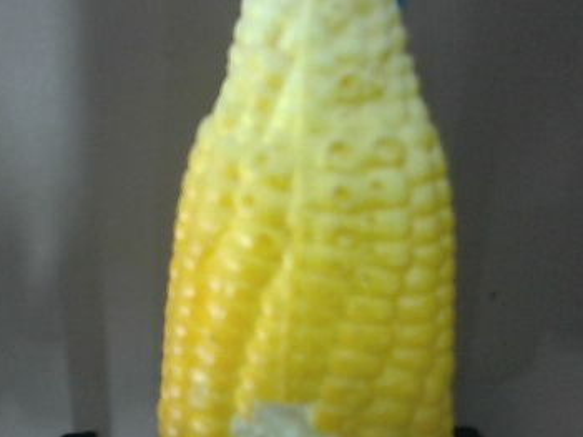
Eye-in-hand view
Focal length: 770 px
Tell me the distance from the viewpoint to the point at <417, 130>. About 0.109 m.
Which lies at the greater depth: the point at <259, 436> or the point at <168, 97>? Farther: the point at <168, 97>
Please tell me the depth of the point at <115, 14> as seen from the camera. The depth is 0.129 m.
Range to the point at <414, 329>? The camera is 0.110 m from the point at <414, 329>.
